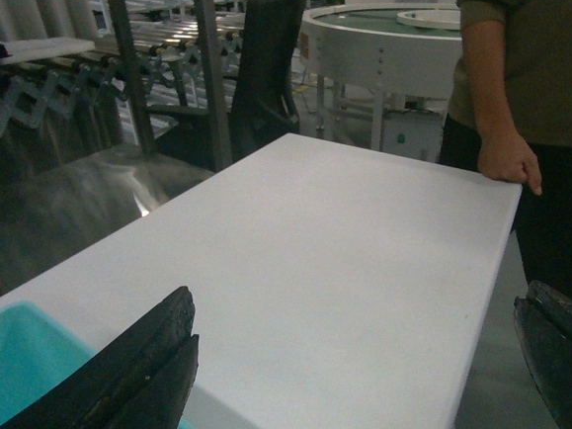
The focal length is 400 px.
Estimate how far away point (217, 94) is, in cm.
113.0
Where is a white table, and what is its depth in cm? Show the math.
Position in the image: (326, 271)
Edge pixels: (88, 248), (479, 330)
Size in the image = sqrt((479 - 88)^2 + (330 - 248)^2) = 400 px
Physical size: about 51.0 cm
Depth = focal length * physical size / size in the image = 400 * 51.0 / 400 = 51.0 cm
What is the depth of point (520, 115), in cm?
74.9
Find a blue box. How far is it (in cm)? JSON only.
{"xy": [35, 360], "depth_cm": 32.0}
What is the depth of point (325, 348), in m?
0.412
